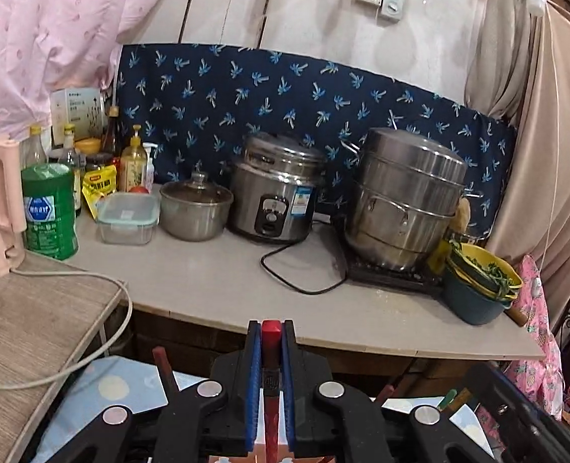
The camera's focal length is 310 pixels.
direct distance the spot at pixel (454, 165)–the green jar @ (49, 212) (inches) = 34
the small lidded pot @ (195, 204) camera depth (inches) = 27
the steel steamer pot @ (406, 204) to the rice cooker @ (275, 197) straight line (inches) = 12
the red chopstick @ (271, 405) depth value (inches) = 4
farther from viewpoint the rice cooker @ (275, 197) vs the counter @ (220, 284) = rice cooker
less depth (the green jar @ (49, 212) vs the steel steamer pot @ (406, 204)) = green jar
